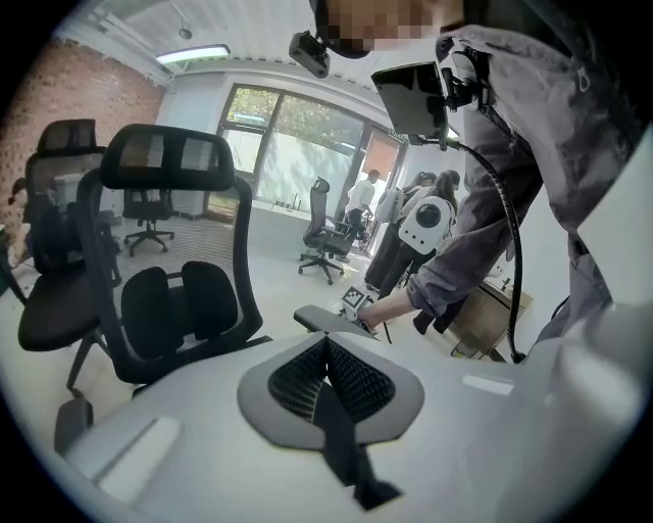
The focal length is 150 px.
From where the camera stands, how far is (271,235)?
2135mm

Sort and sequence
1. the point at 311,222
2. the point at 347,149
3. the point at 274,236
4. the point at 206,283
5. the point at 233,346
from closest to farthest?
1. the point at 206,283
2. the point at 233,346
3. the point at 311,222
4. the point at 274,236
5. the point at 347,149

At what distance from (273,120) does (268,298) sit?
9.811ft

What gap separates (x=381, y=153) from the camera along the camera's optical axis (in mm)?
2586

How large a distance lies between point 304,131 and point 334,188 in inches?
47.29

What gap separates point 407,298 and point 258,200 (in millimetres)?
2924

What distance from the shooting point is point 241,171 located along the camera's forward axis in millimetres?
2400

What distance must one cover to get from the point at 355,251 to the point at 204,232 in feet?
9.796

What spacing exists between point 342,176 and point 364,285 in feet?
6.726

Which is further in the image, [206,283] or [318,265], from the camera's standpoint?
[318,265]

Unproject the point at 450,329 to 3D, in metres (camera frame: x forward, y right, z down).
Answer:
(1.533, 1.576, 0.903)

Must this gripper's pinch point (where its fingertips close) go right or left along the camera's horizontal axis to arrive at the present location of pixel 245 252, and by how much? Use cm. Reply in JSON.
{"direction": "left", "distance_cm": 26.6}

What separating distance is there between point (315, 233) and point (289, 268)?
547 mm

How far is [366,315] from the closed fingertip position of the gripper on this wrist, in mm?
360

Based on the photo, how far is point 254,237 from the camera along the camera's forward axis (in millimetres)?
2119

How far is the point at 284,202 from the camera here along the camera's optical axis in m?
2.736

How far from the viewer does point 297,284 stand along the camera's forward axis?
1.635 m

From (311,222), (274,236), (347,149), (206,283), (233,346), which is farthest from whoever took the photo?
(347,149)

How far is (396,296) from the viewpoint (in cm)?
42.0

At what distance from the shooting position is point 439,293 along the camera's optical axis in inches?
13.72

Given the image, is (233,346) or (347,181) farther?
(347,181)

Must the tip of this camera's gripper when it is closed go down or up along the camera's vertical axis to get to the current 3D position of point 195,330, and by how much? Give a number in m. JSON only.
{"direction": "down", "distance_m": 0.149}

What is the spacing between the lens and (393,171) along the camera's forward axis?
8.842ft

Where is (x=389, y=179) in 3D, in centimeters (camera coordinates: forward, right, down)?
(277.2, 127.3, -158.6)

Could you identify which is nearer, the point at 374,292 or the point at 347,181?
the point at 374,292

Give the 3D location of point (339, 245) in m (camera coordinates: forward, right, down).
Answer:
(1.829, 0.161, -0.150)

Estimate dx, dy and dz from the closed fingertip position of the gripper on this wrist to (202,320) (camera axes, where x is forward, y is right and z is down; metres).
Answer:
(0.236, -0.352, 0.121)
